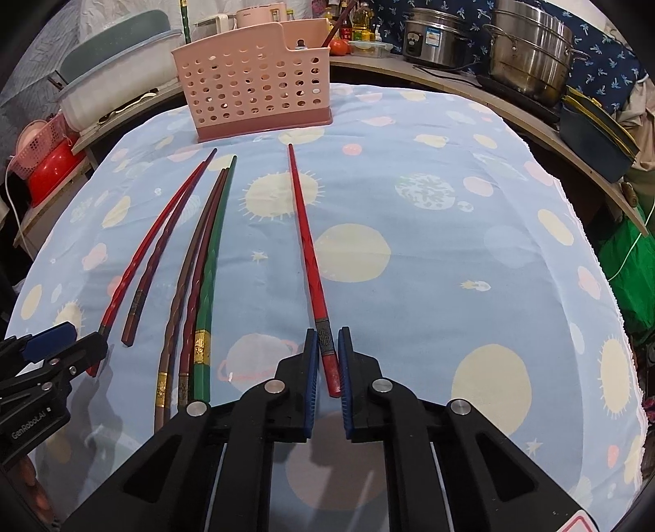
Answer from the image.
the point at (x=242, y=321) depth estimate	136 millimetres.
the point at (x=283, y=327) depth estimate	134 millimetres.
the point at (x=369, y=176) depth estimate	208 millimetres.
the point at (x=386, y=321) depth estimate	132 millimetres.
the point at (x=269, y=358) depth estimate	124 millimetres.
the point at (x=169, y=333) depth estimate	128 millimetres.
